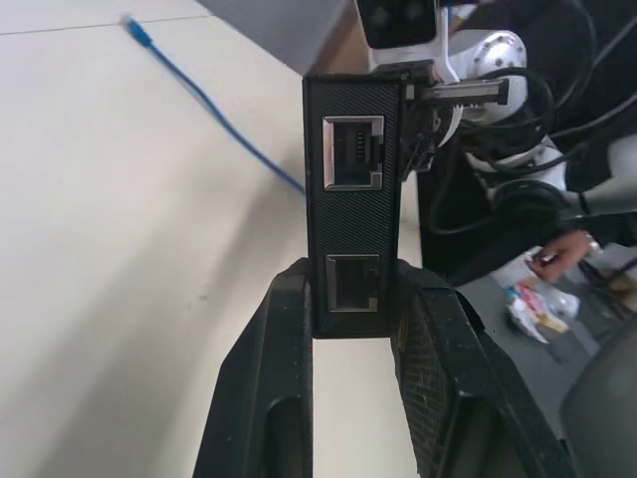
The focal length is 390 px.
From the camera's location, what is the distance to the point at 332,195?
8.5cm

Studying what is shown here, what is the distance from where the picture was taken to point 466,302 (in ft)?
0.253

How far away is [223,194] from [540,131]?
0.286 m

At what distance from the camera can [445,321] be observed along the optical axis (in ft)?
0.228

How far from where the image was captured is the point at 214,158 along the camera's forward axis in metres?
0.335

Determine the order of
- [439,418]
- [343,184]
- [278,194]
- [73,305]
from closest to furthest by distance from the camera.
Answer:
[439,418], [343,184], [73,305], [278,194]

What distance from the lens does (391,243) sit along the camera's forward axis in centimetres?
8.8

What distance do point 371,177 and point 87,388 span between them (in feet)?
0.501

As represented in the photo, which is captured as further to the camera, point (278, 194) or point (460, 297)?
point (278, 194)

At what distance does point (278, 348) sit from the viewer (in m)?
0.066

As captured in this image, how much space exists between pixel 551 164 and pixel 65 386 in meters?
0.410

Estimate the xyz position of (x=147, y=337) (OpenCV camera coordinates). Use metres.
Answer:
(-0.085, 0.048, 0.194)

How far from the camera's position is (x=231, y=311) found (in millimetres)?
235

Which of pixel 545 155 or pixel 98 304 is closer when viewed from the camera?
pixel 98 304

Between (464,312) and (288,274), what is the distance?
3.8 centimetres

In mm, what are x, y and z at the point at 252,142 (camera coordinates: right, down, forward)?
(-65, -96, 386)

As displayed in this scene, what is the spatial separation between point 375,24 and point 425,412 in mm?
201

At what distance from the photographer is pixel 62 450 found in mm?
143

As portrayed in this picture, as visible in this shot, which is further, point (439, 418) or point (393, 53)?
point (393, 53)

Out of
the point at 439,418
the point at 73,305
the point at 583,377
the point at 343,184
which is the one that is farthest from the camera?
the point at 583,377

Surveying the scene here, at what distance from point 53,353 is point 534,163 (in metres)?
0.399

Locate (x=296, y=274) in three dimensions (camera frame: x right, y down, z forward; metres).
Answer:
(-0.005, 0.008, 0.089)

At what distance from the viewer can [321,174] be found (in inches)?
3.32
